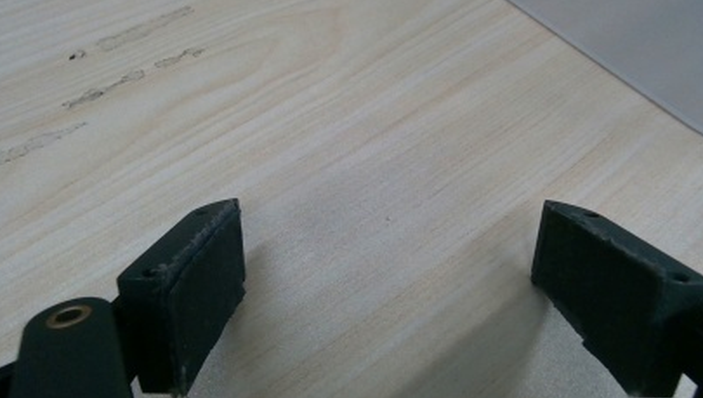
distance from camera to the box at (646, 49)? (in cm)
From the lens, the box at (646, 49) is about 15 centimetres away.
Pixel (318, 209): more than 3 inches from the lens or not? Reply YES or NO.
YES
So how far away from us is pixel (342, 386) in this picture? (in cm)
The camera sees pixel (342, 386) at a depth of 9 centimetres.
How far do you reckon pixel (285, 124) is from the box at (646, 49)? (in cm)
Taking depth into account, pixel (285, 124) and the box at (646, 49) are 14 centimetres apart.
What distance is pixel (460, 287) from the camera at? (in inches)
The camera sees pixel (460, 287) at a depth of 4 inches.
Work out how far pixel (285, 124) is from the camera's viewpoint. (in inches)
In camera coordinates, pixel (285, 124) has a depth of 5 inches.
